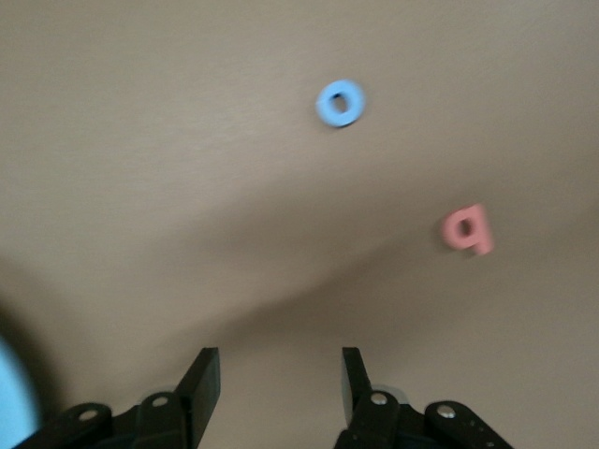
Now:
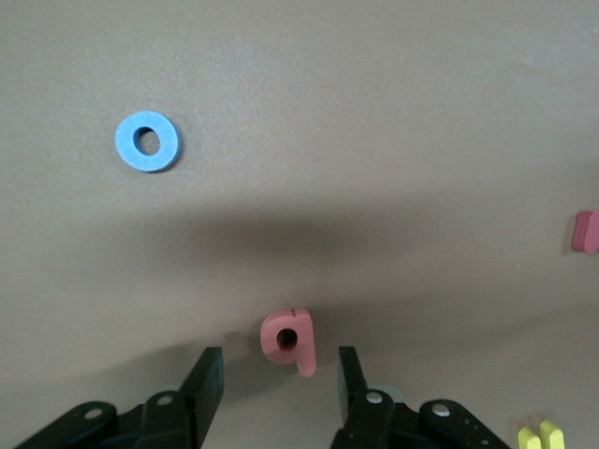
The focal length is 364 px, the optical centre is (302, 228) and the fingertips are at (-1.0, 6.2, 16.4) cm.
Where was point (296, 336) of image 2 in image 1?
[472, 223]
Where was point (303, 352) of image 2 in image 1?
[480, 234]
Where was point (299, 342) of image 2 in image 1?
[476, 227]
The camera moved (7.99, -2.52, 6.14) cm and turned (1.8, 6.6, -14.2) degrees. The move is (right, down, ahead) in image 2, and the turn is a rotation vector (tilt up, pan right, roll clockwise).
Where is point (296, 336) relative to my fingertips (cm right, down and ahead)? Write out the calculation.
Same point in image 1: (472, 223)
Lens distortion: small
With the camera's turn undone = (472, 223) rotated by (-1.8, -6.6, 14.2) degrees = (419, 269)
Parallax in x = 419 − 296 = 123 px
Pixels from centre = 419 − 302 = 117 px
Depth = (focal length × move right − pixels from centre × move ahead) ÷ parallax = (364 × 7.99 − 117 × 6.14) ÷ 123 = (2908.36 − 718.38) ÷ 123 = 2189.98 ÷ 123 = 17.8 cm
Right of the camera = (x − centre x) × depth ÷ focal length = (296 − 302) × 17.8 ÷ 364 = -0.3 cm
Down from the camera = (y − centre y) × depth ÷ focal length = (336 − 228) × 17.8 ÷ 364 = 5.3 cm
Offset = (right, down, depth) − fingertips = (-0.3, 5.3, 17.8) − (-1.0, 6.2, 16.4) = (0.7, -0.9, 1.4) cm
Would the fingertips close on that exact spot? maybe
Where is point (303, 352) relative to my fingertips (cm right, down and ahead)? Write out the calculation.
Same point in image 1: (480, 234)
Lens distortion: small
With the camera's turn undone = (480, 234) rotated by (-1.8, -6.6, 14.2) degrees = (424, 281)
Parallax in x = 424 − 303 = 121 px
Pixels from centre = 424 − 302 = 122 px
Depth = (focal length × move right − pixels from centre × move ahead) ÷ parallax = (364 × 7.99 − 122 × 6.14) ÷ 121 = (2908.36 − 749.08) ÷ 121 = 2159.28 ÷ 121 = 17.8 cm
Right of the camera = (x − centre x) × depth ÷ focal length = (303 − 302) × 17.8 ÷ 364 = 0.0 cm
Down from the camera = (y − centre y) × depth ÷ focal length = (352 − 228) × 17.8 ÷ 364 = 6.1 cm
Offset = (right, down, depth) − fingertips = (0.0, 6.1, 17.8) − (-1.0, 6.2, 16.4) = (1.0, -0.1, 1.4) cm
Would the fingertips close on that exact spot? maybe
